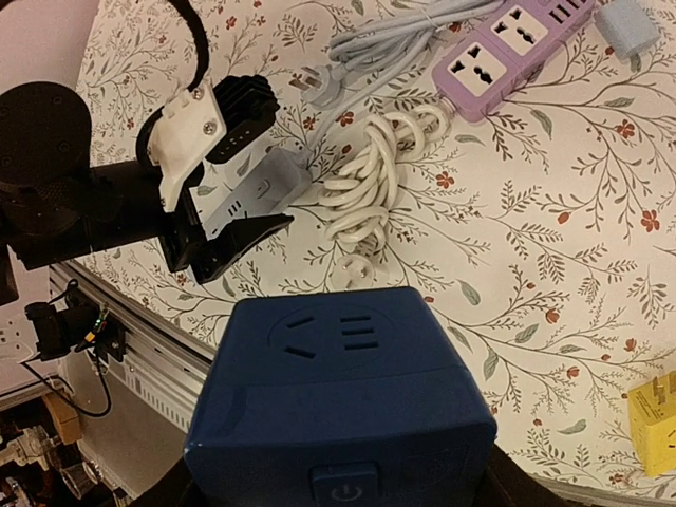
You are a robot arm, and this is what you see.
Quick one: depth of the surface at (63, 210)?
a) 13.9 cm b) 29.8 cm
a)
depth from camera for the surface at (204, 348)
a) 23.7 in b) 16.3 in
b)
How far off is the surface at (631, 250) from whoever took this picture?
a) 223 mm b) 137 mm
a)
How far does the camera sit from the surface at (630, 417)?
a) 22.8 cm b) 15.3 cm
a)
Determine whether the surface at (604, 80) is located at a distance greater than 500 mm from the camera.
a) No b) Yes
a)
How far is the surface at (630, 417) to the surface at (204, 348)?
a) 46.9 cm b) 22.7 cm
a)
